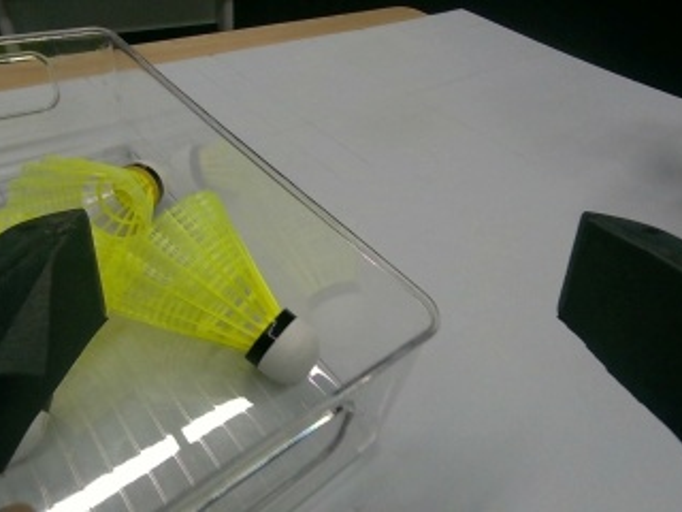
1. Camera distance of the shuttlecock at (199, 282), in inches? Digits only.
7.0
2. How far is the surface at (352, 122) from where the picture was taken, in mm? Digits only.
379
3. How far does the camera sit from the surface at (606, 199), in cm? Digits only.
35.2
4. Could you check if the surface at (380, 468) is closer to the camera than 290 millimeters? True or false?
true
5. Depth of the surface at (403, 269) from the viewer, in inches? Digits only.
10.3
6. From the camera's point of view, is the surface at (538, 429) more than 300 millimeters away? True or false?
false
